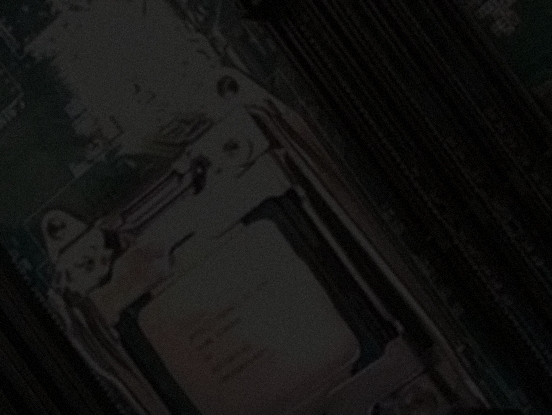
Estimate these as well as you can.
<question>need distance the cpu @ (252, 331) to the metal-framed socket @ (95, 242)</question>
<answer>44 mm</answer>
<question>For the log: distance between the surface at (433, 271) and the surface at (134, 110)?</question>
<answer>79 mm</answer>
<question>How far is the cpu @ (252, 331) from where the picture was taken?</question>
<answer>184 mm</answer>
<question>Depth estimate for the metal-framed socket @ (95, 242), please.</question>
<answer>199 mm</answer>
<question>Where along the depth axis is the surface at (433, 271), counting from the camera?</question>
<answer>173 mm</answer>
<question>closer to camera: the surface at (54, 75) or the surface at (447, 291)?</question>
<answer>The surface at (447, 291)</answer>
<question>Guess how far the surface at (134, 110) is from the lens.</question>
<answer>197 mm</answer>
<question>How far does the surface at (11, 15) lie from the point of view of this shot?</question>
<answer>205 mm</answer>
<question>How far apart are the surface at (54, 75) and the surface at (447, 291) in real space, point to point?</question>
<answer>106 mm</answer>
